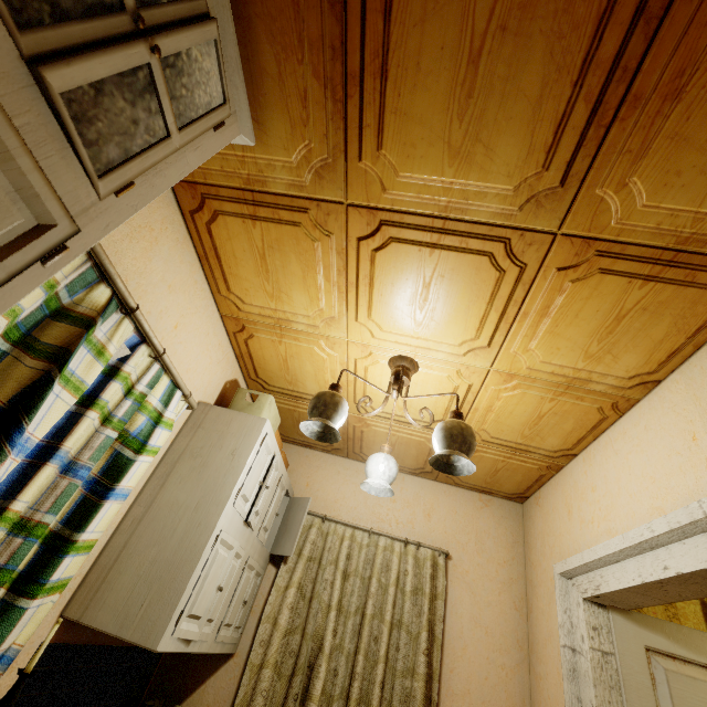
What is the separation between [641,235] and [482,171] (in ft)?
2.04

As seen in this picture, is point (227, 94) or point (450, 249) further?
point (450, 249)

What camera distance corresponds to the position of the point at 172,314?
183 centimetres

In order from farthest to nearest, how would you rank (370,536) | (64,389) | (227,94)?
(370,536) > (64,389) > (227,94)

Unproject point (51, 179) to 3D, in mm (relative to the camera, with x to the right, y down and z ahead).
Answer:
(-575, -331, 673)

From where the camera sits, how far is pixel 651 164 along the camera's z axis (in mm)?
1112

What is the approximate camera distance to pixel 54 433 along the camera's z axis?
4.19ft

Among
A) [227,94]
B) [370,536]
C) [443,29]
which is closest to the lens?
[443,29]

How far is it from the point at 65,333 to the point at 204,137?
79cm

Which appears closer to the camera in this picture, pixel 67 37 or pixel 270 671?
pixel 67 37

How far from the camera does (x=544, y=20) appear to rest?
0.94m

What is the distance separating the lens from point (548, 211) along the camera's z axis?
1.29 metres

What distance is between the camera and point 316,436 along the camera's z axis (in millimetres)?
1738

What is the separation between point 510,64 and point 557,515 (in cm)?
263

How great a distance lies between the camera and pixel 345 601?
2529 millimetres

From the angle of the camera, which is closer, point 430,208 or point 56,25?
point 56,25

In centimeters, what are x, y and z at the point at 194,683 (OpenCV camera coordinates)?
(-106, 220, 235)

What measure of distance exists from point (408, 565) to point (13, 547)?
2.39 m

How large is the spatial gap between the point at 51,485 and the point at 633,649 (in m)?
2.81

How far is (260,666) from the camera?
7.62 ft

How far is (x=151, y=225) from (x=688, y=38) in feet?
6.21

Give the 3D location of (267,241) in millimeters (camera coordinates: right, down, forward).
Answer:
(-417, -547, 1724)

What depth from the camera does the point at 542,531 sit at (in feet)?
8.64
